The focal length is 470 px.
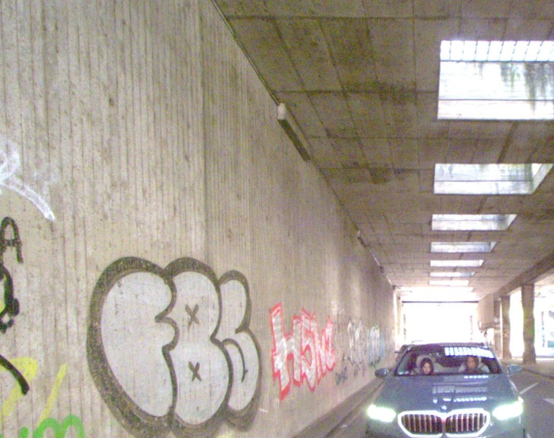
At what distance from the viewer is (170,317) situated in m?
4.33

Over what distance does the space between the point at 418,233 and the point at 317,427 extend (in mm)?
7859

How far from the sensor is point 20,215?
10.4ft

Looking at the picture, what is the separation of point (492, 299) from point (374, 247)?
20.9 metres

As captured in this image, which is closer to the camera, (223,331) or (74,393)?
(74,393)

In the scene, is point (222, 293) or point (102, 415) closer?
point (102, 415)

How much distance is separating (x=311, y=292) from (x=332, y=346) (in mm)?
2033

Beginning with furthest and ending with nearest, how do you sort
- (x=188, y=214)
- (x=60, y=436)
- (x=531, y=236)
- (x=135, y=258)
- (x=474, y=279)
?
(x=474, y=279) > (x=531, y=236) > (x=188, y=214) > (x=135, y=258) > (x=60, y=436)

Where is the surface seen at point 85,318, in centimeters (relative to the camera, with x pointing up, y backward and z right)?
(-65, -342, -114)

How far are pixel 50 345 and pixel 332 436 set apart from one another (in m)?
5.72

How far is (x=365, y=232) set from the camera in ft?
49.1

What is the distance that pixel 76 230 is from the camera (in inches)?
139

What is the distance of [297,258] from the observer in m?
8.16

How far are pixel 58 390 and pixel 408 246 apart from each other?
48.4 feet

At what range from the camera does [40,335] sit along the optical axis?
311 centimetres

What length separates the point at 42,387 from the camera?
3.03m

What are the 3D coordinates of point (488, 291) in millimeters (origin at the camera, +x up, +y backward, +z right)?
(-4432, -30805, 14405)

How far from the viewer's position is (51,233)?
3.32 meters

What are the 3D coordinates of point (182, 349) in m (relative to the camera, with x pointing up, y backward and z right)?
(-1.12, -4.44, -0.80)

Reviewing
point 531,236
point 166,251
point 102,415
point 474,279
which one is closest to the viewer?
point 102,415

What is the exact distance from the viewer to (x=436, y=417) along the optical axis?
4.54m

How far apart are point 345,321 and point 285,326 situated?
525cm

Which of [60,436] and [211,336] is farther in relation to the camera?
[211,336]
